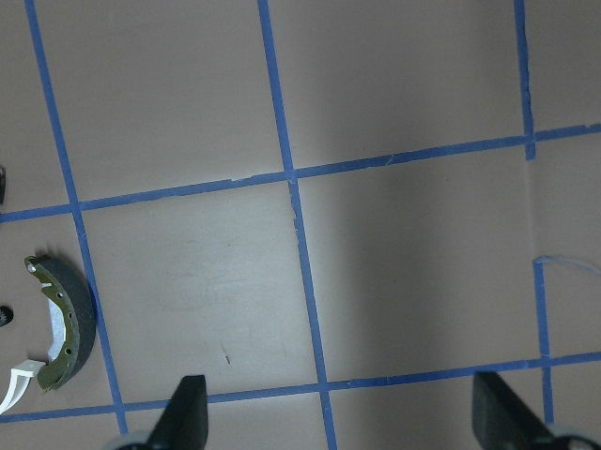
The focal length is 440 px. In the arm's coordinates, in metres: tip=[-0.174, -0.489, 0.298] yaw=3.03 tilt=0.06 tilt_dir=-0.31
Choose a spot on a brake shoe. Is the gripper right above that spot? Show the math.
Brake shoe: pixel (66, 329)
Where the gripper would land: (334, 251)
Gap right in the image: about -0.296 m
Gap up in the image: about -0.081 m
Image right, in the arm's axes = (cos(yaw), sin(yaw)) = (cos(3.03), sin(3.03)) = (-0.994, 0.111)
Image up, in the arm's axes = (-sin(yaw), cos(yaw)) = (-0.111, -0.994)
Move = gap right * image right + gap up * image up = -0.296 * (-0.994, 0.111) + (-0.081) * (-0.111, -0.994) = (0.303, 0.048) m
New position = tip + move = (-0.174, -0.489) + (0.303, 0.048) = (0.129, -0.441) m
Distance to move = sqrt(0.303^2 + 0.048^2) = 0.307 m
Lined up (within 0.02 m)? 0.307 >= 0.02, so no
